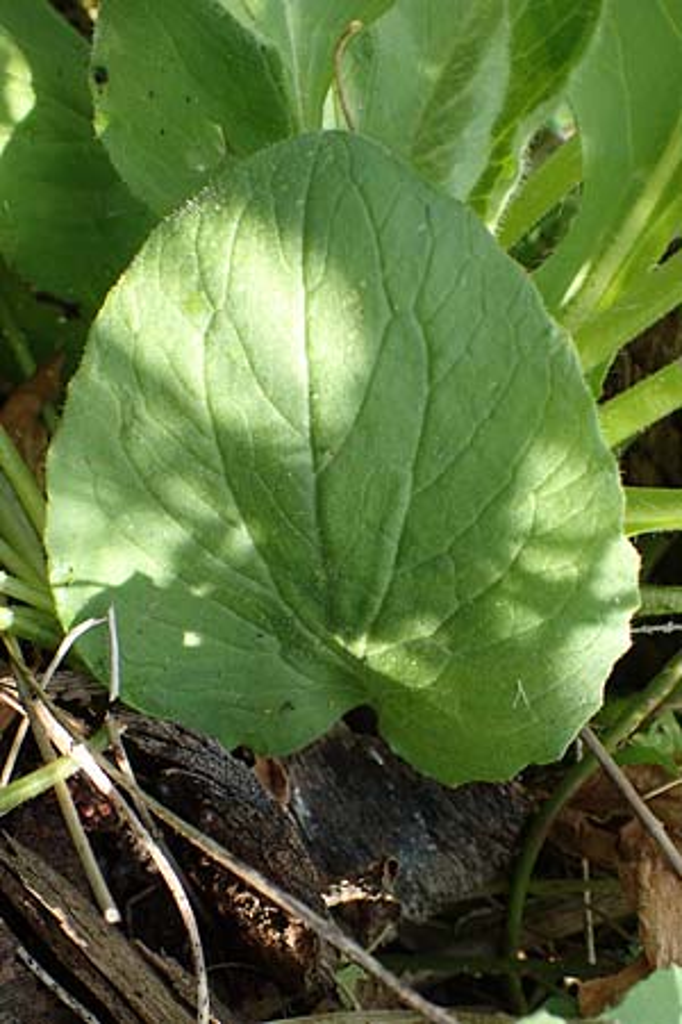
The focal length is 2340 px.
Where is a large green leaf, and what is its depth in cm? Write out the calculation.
Pixel: (344, 474)
Endpoints: (185, 210), (517, 765)
Apparent span = sqrt((517 - 185)**2 + (765 - 210)**2) = 647 px
True span ~ 11.0 cm
Distance from the camera = focal length * true span / apparent span = 2340 * 11.0 / 647 = 39.8 cm
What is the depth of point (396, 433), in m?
0.389
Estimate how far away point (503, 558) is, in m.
0.394
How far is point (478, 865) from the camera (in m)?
0.497
